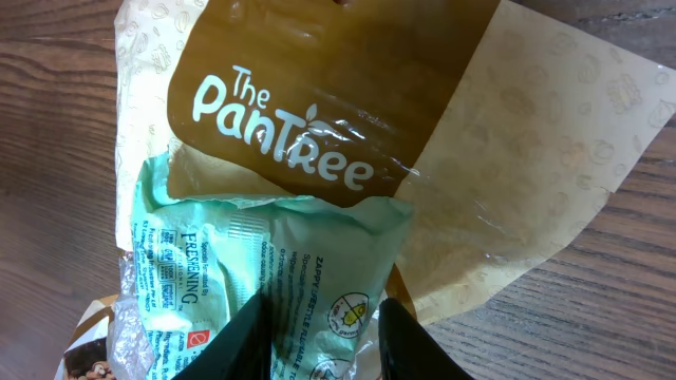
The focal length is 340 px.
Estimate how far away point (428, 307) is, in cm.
10.7
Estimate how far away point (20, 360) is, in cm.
36.0
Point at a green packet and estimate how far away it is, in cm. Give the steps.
Position in the image: (224, 246)
Edges: (136, 262), (374, 309)
Apparent size = √((374 − 136)² + (309 − 262)²) = 243 px
Physical size ≈ 6.5 cm
Distance = focal length × physical size ÷ apparent size = 340 × 6.5 ÷ 243 = 9.1 cm
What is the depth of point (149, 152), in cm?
10.2
